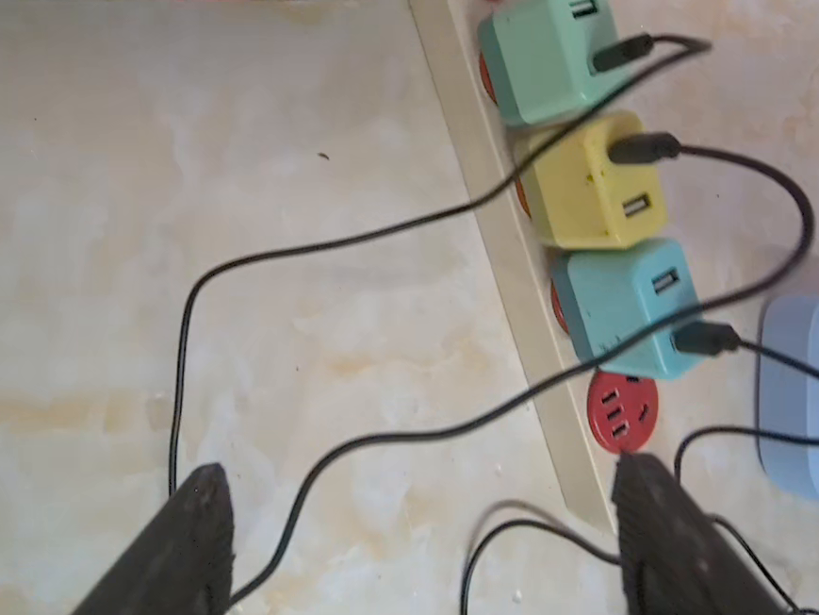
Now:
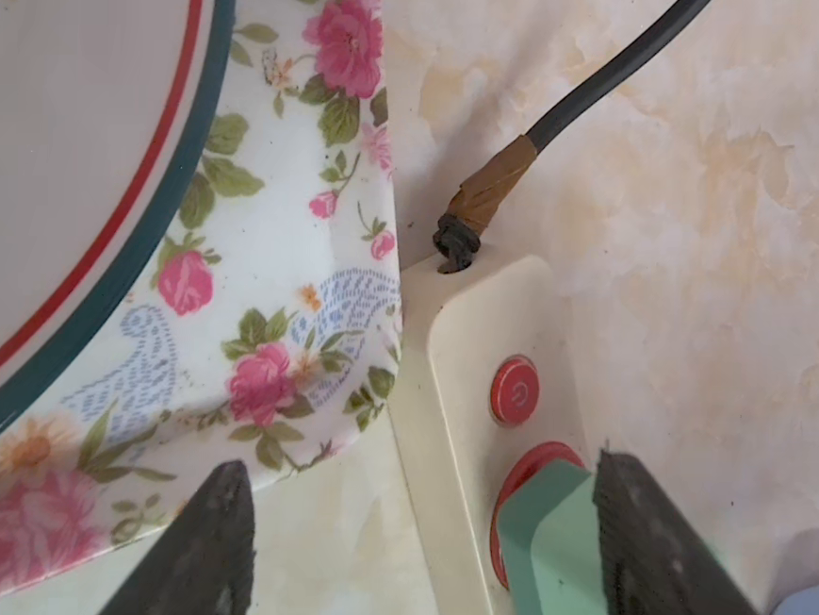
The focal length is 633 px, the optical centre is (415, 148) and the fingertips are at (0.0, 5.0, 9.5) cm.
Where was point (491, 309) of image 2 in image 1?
out of view
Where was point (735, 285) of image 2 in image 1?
[702, 25]
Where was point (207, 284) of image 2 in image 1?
out of view
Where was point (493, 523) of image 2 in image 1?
[479, 53]
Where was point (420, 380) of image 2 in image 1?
out of view
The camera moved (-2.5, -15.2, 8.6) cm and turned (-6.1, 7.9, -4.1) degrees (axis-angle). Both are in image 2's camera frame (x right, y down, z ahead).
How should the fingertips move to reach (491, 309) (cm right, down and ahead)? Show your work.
In image 1: out of view, so can't triangulate
Depth by eye ≈ 16.5 cm
Right of the camera ≈ 2.0 cm
Down from the camera ≈ 3.9 cm
Offset = (right, down, depth) − fingertips = (2.0, 3.9, 16.5) − (0.0, 5.0, 9.5) = (2.0, -1.1, 7.0) cm
Would closing now pinch that exact spot? no
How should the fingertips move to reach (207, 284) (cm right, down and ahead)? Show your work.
In image 1: out of view, so can't triangulate
Depth by eye ≈ 14.7 cm
Right of the camera ≈ -4.8 cm
Down from the camera ≈ 3.0 cm
Offset = (right, down, depth) − fingertips = (-4.8, 3.0, 14.7) − (0.0, 5.0, 9.5) = (-4.8, -2.0, 5.2) cm
Would closing now pinch that exact spot? no
